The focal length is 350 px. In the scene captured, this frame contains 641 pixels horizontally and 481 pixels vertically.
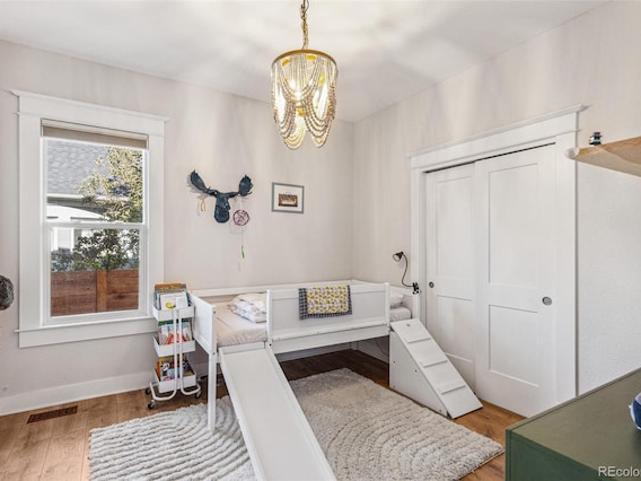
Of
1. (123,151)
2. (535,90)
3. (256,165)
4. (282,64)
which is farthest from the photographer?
(256,165)

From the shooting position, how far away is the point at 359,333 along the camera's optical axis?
2.90 meters

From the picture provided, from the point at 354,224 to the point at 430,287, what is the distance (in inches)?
48.6

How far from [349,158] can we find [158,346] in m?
2.83

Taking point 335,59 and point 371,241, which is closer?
point 335,59

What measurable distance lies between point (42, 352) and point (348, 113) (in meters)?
3.56

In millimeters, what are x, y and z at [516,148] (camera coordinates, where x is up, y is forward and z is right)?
(680, 2659, 1444)

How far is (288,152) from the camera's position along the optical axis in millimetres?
3747

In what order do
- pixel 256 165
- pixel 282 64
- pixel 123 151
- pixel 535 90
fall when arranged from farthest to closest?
pixel 256 165 > pixel 123 151 > pixel 535 90 > pixel 282 64

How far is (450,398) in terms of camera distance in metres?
2.66

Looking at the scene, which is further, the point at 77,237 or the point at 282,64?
the point at 77,237

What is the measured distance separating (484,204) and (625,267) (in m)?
1.00

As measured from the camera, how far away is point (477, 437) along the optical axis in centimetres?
227

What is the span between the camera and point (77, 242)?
2807 mm

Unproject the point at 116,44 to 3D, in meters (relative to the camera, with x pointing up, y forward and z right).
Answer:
(1.45, 2.58, -1.51)

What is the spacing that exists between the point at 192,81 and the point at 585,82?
301cm

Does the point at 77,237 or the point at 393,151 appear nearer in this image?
the point at 77,237

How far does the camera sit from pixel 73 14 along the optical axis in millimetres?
2239

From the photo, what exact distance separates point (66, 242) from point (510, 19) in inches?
142

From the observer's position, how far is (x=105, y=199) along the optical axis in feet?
9.54

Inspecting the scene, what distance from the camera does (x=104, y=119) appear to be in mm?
2830

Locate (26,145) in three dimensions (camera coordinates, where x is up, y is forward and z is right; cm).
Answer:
(71, 255, -217)

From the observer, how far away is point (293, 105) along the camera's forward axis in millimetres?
1919
